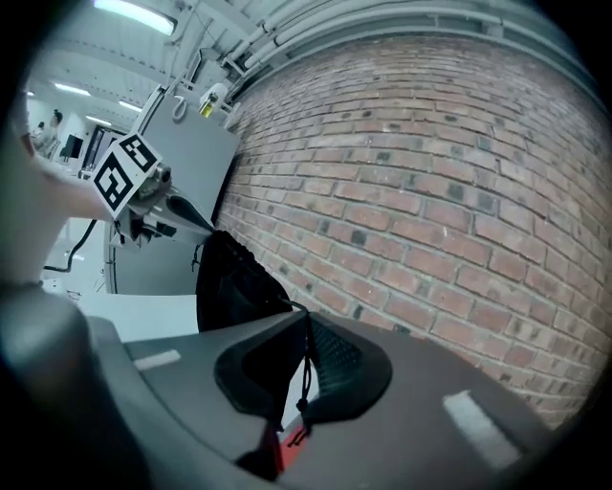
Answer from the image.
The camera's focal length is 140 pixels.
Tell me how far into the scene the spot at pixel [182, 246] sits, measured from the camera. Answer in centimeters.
~63.9 centimeters.
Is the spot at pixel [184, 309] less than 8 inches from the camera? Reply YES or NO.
NO.
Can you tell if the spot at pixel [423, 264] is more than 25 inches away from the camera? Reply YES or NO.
NO.
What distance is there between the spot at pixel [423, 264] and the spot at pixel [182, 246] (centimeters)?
~101.1 centimeters.
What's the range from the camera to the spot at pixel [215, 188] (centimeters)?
~69.3 centimeters.
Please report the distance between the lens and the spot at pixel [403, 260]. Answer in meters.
~0.290 meters.
